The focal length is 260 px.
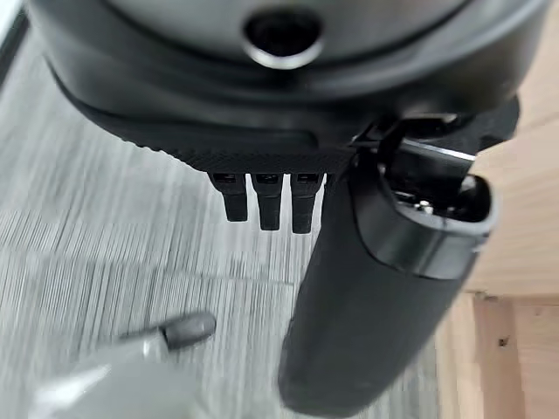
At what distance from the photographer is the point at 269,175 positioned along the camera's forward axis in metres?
0.125

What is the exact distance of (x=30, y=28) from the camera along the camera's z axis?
52.0 centimetres

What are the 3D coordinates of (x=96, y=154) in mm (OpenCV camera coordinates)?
(-393, -132, 533)

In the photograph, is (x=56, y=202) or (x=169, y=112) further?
(x=56, y=202)

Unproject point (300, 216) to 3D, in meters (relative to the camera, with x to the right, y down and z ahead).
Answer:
(0.005, -0.003, 0.168)

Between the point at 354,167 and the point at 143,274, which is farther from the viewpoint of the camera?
the point at 143,274

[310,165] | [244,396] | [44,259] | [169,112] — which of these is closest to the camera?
[169,112]

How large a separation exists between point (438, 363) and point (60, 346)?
0.929m

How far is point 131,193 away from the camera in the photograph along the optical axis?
1.791 feet

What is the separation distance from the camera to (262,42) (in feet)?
0.143

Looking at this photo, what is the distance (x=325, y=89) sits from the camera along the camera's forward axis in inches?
1.87

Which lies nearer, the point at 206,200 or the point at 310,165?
the point at 310,165

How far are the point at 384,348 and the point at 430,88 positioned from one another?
58 millimetres

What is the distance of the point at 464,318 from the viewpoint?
2.597 ft

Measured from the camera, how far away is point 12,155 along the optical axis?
1.566 ft

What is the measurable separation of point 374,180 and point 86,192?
2.037ft

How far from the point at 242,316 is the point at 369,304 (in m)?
0.586

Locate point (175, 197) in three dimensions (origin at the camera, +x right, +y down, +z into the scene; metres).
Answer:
(-0.256, -0.049, 0.579)

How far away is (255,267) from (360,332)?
579 millimetres

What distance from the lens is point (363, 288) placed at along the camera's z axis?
0.059 meters

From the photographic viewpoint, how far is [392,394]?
2.400 feet

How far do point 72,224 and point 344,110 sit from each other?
24.17 inches

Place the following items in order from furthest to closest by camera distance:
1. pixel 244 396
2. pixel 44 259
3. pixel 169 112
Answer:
pixel 244 396 > pixel 44 259 > pixel 169 112
